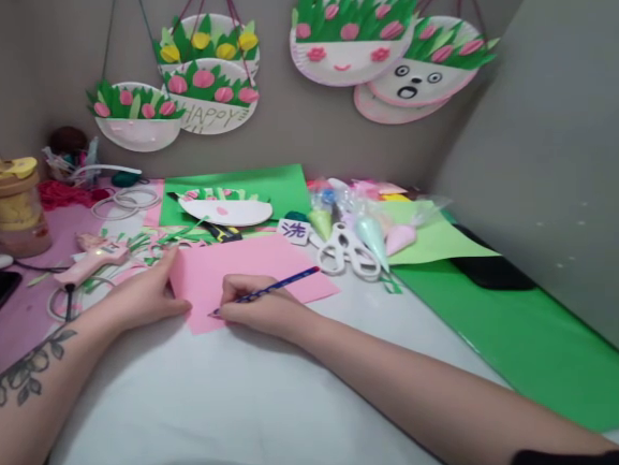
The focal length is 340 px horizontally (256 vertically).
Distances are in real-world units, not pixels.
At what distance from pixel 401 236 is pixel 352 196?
0.120 metres

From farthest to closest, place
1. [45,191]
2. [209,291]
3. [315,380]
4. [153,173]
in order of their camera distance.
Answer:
[153,173] > [45,191] > [209,291] > [315,380]

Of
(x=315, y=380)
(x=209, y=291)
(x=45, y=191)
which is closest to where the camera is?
(x=315, y=380)

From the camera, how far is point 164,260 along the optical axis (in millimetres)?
406

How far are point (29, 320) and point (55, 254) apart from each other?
0.141 metres

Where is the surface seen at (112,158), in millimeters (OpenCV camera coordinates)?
(-407, -201, 620)

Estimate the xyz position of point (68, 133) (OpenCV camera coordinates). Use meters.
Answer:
(-0.445, -0.244, 0.520)

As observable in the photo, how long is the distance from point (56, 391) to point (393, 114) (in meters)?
0.717

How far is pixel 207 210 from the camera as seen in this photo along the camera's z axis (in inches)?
21.79

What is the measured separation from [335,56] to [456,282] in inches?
18.80

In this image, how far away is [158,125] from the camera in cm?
54.9

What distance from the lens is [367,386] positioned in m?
0.378

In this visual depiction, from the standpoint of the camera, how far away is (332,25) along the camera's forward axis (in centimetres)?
49.4

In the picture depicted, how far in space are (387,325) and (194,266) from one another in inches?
10.07

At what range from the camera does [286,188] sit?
2.292 ft

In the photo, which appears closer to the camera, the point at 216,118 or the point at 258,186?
the point at 216,118

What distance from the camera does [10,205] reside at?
13.77 inches

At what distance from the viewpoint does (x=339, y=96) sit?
62.6 cm

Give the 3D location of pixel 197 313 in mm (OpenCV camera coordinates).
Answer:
(-133, 132, 416)

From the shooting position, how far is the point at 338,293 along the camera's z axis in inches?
19.87

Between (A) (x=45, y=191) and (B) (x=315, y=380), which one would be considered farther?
(A) (x=45, y=191)

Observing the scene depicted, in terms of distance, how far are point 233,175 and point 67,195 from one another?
34.4cm

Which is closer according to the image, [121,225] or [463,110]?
[121,225]
